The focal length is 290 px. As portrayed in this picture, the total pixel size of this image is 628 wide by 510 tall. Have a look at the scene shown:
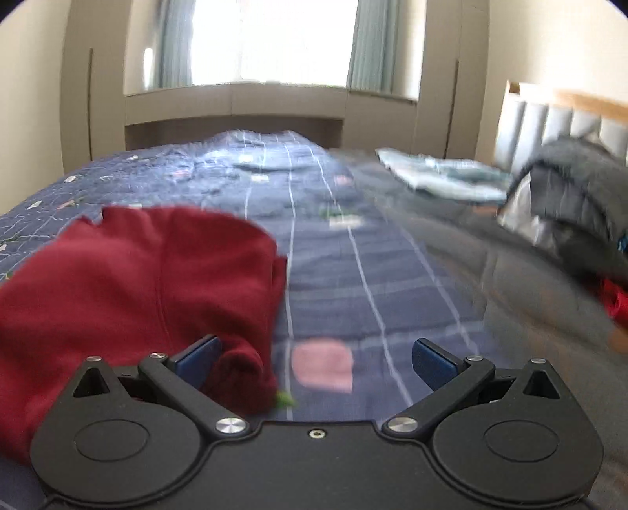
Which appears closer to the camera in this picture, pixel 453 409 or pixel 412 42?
pixel 453 409

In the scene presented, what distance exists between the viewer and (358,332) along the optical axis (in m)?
0.20

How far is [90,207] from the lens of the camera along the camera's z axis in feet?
1.41

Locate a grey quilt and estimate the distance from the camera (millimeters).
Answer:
(510,294), 322 millimeters

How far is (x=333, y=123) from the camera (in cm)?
163.4

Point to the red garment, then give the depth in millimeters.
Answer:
(137, 282), 170 millimeters

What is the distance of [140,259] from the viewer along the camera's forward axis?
18.9 centimetres

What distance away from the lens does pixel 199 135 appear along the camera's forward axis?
1.61 m

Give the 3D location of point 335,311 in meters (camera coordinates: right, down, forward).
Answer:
(0.013, 0.033, 0.223)

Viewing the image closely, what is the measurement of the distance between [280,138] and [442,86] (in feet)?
4.09

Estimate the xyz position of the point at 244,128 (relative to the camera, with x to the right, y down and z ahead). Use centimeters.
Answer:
(-45.6, -85.9, 161.4)

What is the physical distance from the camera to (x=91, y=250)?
0.17 m

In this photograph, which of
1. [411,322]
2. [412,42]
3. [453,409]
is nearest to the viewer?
[453,409]

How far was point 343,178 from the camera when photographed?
1.841 ft

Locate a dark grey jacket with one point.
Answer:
(569, 196)

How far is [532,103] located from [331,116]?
1132 mm

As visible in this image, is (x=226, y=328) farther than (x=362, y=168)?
No

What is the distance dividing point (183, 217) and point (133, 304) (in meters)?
0.10

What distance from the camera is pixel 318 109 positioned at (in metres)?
1.52

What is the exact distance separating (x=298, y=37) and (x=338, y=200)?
2.03m

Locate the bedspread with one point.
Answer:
[353, 274]

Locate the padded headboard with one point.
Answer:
(557, 117)
